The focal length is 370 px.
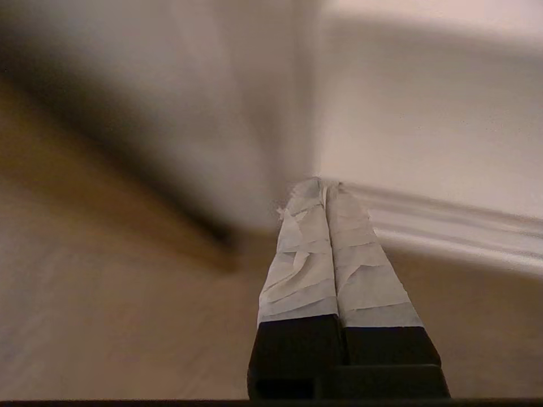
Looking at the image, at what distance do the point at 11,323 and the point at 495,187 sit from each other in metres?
1.09

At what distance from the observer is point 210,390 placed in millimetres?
754

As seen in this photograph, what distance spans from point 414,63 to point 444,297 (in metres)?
0.52

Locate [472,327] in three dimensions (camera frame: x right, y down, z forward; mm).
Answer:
(420, 259, 743)

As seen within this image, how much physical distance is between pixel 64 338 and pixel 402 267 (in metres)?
0.75

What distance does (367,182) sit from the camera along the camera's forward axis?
2.503ft

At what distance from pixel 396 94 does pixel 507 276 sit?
462mm

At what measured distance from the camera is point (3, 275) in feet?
2.82

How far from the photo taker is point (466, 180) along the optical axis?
74.8 cm

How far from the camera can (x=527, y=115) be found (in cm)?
76.8

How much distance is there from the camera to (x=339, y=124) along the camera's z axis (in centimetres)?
79.1

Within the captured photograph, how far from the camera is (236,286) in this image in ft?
2.65

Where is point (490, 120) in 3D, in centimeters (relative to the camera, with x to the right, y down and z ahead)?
(47.3, -18.0, 77.2)

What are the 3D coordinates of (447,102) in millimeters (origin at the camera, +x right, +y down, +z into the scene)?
(385, -222, 788)

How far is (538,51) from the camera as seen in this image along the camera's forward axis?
797mm

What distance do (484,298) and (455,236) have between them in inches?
6.23

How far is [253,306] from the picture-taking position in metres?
0.79

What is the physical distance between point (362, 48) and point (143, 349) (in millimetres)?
821
